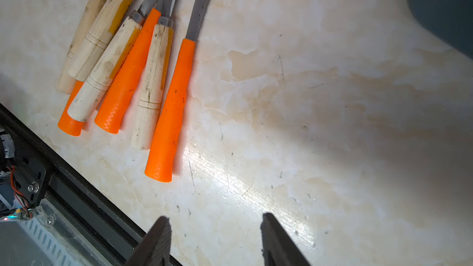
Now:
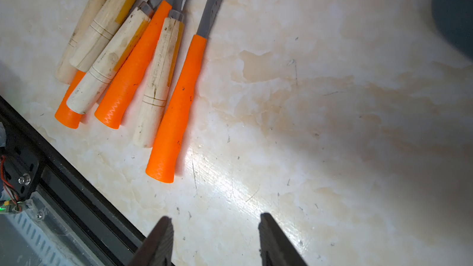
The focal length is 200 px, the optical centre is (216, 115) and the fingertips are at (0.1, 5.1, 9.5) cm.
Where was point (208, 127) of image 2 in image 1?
[202, 127]
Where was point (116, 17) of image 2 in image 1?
[109, 28]
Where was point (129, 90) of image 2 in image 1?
[125, 96]
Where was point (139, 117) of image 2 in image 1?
[136, 121]
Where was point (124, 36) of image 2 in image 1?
[118, 44]
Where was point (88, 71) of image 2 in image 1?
[86, 81]
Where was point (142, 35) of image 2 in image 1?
[135, 43]
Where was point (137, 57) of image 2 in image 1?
[131, 64]
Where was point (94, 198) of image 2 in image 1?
[98, 201]
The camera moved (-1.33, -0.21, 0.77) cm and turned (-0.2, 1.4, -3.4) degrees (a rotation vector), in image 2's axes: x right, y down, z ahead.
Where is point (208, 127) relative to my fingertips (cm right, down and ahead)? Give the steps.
Same point in image 1: (202, 127)
Lens distortion: small
Corrected for the turn = (202, 127) rotated by (0.2, -1.4, 3.4) degrees = (196, 125)
Shift in x = 196 - 208 = -12 px
Pixels from centre = 196 - 216 = -20 px
Depth = (focal length * move right - pixels from centre * move ahead) / shift = (200 * (-1.33) - (-20) * 0.77) / (-12) = (-266 - (-15.4)) / (-12) = -250.6 / (-12) = 20.9 cm
Right of the camera = (x - centre x) * depth / focal length = (208 - 216) * 20.9 / 200 = -0.8 cm
Down from the camera = (y - centre y) * depth / focal length = (127 - 115) * 20.9 / 200 = 1.3 cm
Offset = (right, down, depth) - fingertips = (-0.8, 1.3, 20.9) - (0.1, 5.1, 9.5) = (-0.9, -3.8, 11.4) cm
Between the fingers? no
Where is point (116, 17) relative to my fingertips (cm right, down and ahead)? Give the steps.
Same point in image 1: (109, 28)
Lens distortion: small
Corrected for the turn = (109, 28) rotated by (0.2, -1.4, 3.4) degrees = (108, 20)
Shift in x = 108 - 116 = -8 px, too small to triangulate
Depth: about 21.4 cm
Right of the camera: about -10.8 cm
Down from the camera: about -9.7 cm
Offset = (right, down, depth) - fingertips = (-10.8, -9.7, 21.4) - (0.1, 5.1, 9.5) = (-10.9, -14.8, 11.9) cm
Between the fingers? no
